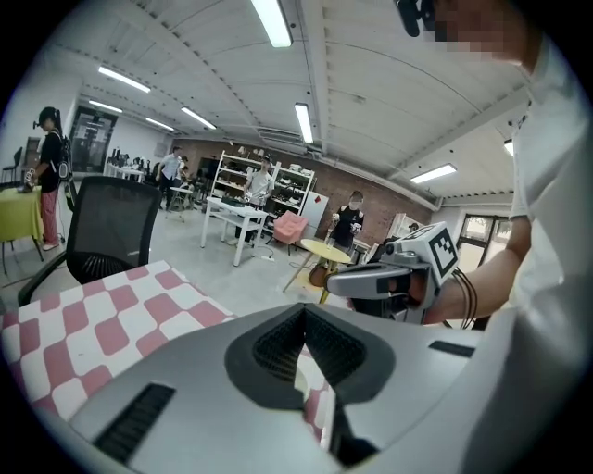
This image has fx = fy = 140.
Is the surface at (200, 163) at a shallower depth than the surface at (415, 288)?
=> no
Is the surface at (378, 192) less than 7.9 ft away from where the picture was taken?
=> no
Depth check: which is nearer the camera, the surface at (282, 148) or the surface at (271, 243)?
=> The surface at (271, 243) is in front.
Do you think the surface at (328, 216) or the surface at (360, 116) is closer to the camera?
=> the surface at (360, 116)
